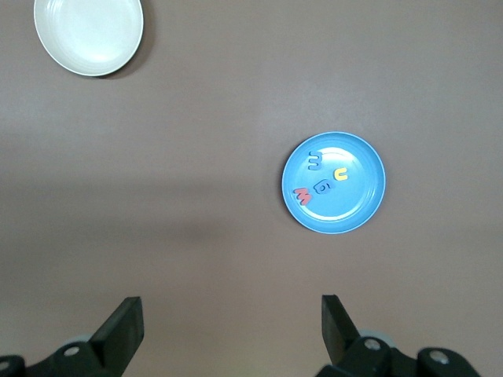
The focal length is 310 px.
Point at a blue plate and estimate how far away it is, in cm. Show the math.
Pixel: (334, 177)
Edges: (282, 183), (384, 183)
Size in pixels = 384 - 282 = 102 px
Real size ≈ 19.6 cm
Depth = focal length · real size / size in pixels = 310 · 19.6 / 102 = 59.6 cm
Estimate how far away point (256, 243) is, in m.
0.627
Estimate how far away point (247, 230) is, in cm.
62.3
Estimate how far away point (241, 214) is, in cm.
61.8
